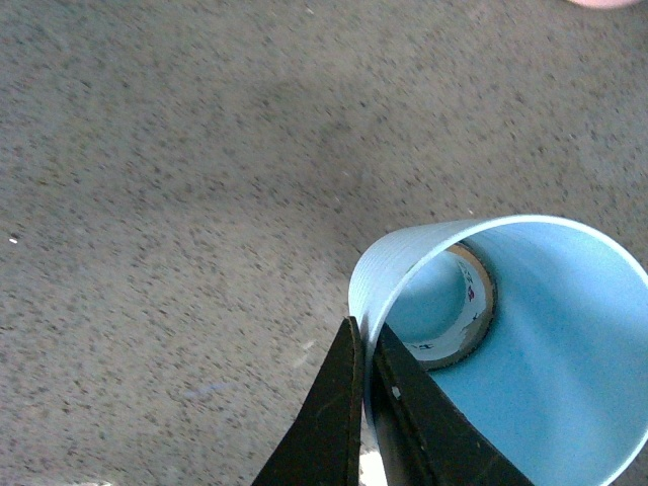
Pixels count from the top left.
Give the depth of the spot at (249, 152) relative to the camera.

222 millimeters.

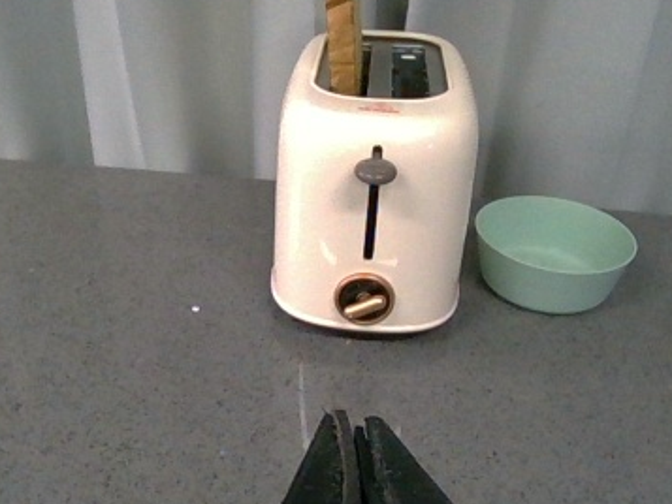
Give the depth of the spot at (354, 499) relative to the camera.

80 millimeters.

